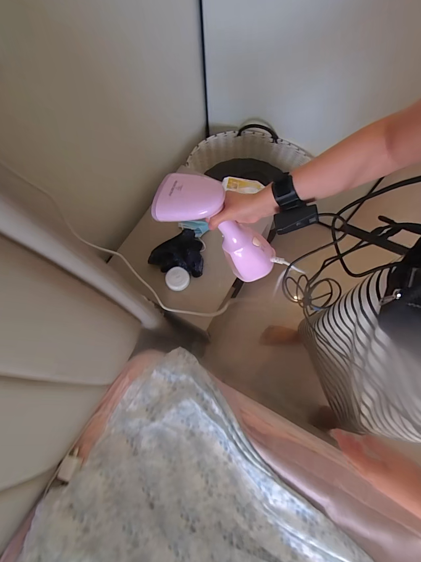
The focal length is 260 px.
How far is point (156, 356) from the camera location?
0.71 meters

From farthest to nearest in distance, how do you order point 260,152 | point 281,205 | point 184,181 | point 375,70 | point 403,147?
point 260,152 > point 375,70 > point 184,181 > point 281,205 > point 403,147

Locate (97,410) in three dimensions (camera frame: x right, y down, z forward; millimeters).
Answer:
(-272, 311, 627)

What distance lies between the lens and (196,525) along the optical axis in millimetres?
542

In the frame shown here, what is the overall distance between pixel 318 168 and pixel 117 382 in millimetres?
648

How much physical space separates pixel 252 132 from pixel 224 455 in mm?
1133

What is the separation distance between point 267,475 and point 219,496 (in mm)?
115

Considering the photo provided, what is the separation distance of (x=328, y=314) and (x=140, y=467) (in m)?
0.60

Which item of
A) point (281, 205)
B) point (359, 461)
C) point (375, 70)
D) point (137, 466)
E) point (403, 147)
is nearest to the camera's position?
point (403, 147)

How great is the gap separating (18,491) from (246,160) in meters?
1.30

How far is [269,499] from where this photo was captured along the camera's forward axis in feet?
1.79

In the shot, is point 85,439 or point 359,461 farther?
point 85,439

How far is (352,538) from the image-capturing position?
1.734ft

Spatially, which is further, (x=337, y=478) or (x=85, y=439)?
(x=85, y=439)

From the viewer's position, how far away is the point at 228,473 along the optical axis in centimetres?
57.4

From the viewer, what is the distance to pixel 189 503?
1.827 ft

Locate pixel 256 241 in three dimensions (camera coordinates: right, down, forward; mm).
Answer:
(102, -87, 576)

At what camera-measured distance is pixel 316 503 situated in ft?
1.76

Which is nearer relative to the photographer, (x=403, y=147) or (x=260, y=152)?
(x=403, y=147)

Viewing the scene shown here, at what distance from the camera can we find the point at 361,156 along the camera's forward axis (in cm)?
37.3

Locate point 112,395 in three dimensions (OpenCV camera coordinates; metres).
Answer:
(-0.243, 0.283, 0.646)

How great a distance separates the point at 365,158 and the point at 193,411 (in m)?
0.59

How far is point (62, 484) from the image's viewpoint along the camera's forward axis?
56.7 centimetres
